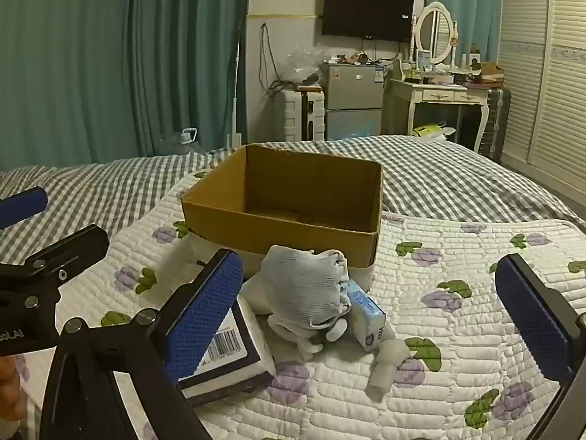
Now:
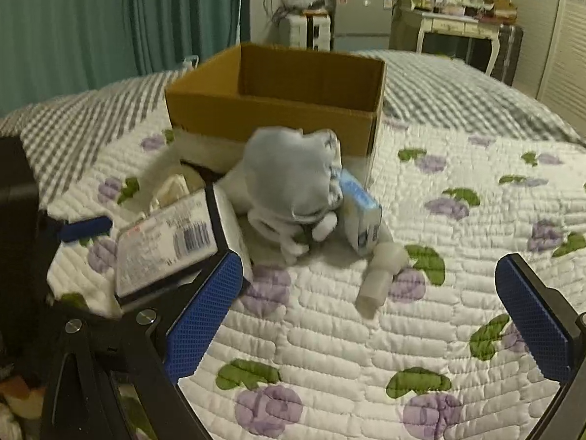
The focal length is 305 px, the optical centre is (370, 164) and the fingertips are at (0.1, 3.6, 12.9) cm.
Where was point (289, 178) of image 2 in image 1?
[306, 296]
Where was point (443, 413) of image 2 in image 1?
out of view
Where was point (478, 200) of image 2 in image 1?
[470, 291]
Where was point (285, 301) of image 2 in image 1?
[306, 391]
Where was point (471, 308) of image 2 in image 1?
[465, 388]
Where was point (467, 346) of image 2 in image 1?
[462, 418]
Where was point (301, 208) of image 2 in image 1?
[317, 319]
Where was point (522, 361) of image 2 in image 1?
[509, 427]
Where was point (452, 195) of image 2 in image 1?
[446, 288]
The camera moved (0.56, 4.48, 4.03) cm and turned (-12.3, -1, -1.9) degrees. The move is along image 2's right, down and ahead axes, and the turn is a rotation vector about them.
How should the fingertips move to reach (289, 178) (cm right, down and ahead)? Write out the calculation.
Match in image 1: (306, 296)
Lens distortion: too large to triangulate
Depth by eye ~ 21.2 cm
Right of the camera = (x - centre x) * depth / focal length = (289 - 370) * 21.2 / 305 = -5.6 cm
Down from the camera = (y - centre y) * depth / focal length = (178 - 164) * 21.2 / 305 = 1.0 cm
From the fingertips = (right, down, depth) - fingertips = (-5.6, 1.0, 21.2) - (0.1, 3.6, 12.9) = (-5.7, -2.6, 8.3) cm
Between the fingers? no
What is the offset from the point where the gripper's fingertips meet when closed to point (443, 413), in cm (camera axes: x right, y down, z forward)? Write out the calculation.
Match in image 1: out of view, so can't triangulate
Depth by eye ~ 15.2 cm
Right of the camera ~ 5.0 cm
Down from the camera ~ 17.0 cm
From the fingertips = (right, down, depth) - fingertips = (5.0, 17.0, 15.2) - (0.1, 3.6, 12.9) = (4.9, 13.4, 2.3) cm
Between the fingers? no
